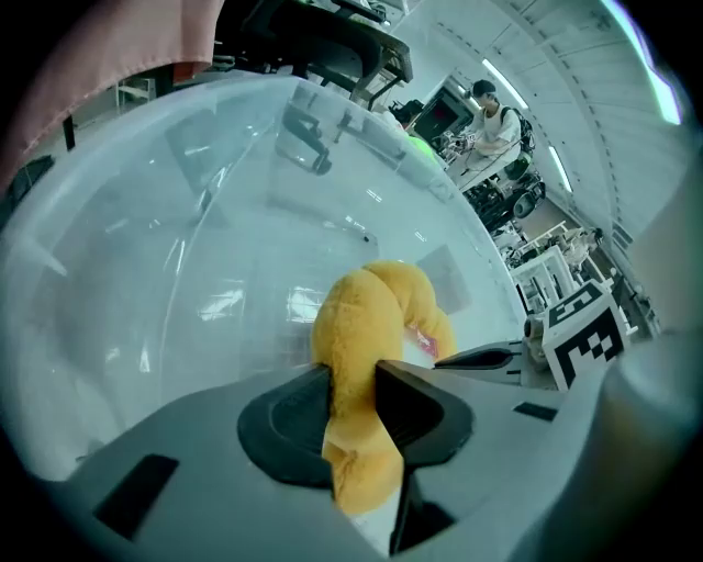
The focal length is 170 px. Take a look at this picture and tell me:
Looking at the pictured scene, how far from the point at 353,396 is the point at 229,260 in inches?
12.60

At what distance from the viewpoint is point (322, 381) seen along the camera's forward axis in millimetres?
87

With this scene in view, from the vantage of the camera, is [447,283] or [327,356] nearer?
[327,356]

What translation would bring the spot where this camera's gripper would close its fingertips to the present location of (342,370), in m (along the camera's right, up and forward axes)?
(-0.015, -0.004, -0.013)

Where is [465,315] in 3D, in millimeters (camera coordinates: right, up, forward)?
(228, -72, 300)

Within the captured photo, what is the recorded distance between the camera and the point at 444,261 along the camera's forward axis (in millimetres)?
338

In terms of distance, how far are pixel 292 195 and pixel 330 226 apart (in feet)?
0.455

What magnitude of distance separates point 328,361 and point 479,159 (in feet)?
6.560

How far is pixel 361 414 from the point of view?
0.096 metres

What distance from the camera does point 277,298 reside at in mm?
300

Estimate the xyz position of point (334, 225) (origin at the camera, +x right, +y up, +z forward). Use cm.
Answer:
(-5.6, 16.0, 46.7)

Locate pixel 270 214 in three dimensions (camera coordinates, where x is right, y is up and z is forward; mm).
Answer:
(-203, 162, 367)

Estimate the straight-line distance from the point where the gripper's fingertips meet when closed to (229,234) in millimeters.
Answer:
356

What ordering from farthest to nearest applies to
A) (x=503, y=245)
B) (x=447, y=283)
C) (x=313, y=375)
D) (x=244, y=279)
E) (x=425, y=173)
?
1. (x=503, y=245)
2. (x=425, y=173)
3. (x=447, y=283)
4. (x=244, y=279)
5. (x=313, y=375)

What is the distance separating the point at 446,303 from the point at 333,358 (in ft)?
1.000

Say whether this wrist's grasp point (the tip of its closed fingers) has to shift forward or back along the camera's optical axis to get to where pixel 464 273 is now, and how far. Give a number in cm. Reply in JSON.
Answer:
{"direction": "forward", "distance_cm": 20.3}

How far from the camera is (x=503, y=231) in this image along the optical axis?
11.195ft

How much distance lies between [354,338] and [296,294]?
0.822ft

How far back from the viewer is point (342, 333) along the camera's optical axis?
101 millimetres

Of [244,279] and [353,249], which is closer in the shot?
[244,279]

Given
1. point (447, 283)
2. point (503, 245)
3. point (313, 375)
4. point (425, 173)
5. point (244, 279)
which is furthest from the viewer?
point (503, 245)

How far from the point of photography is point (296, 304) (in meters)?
0.315

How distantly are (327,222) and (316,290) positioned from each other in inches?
8.53

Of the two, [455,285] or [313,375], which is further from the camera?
[455,285]

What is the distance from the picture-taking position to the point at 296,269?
34.8cm

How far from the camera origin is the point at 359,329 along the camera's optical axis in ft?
0.339

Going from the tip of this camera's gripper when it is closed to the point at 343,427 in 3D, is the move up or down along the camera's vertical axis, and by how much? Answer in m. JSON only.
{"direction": "down", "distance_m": 0.050}
